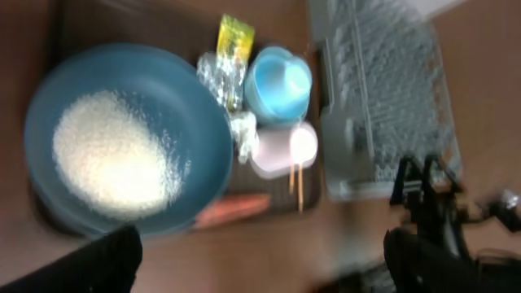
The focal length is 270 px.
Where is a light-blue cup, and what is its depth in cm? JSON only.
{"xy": [279, 78], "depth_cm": 37.6}
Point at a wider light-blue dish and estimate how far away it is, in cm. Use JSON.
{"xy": [138, 70], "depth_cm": 32.6}
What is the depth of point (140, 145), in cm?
31.2
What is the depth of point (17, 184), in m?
0.24
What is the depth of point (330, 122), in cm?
51.8
